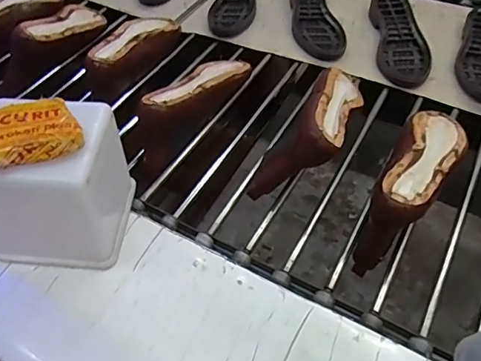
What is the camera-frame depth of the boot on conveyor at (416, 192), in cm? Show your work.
Opposite edges: (449, 116), (352, 269)
Real size across the view ≈ 26.3 cm
Size in pixels = √((449 − 352)² + (269 − 116)²) = 181 px
Focal length ≈ 460 px
Depth = focal length × real size ÷ size in pixels = 460 × 26.3 ÷ 181 = 66.8 cm
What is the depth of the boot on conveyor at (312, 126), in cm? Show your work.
Opposite edges: (342, 70), (253, 199)
Real size across the view ≈ 24.0 cm
Size in pixels = √((342 − 253)² + (199 − 70)²) = 157 px
Depth = focal length × real size ÷ size in pixels = 460 × 24.0 ÷ 157 = 70.3 cm
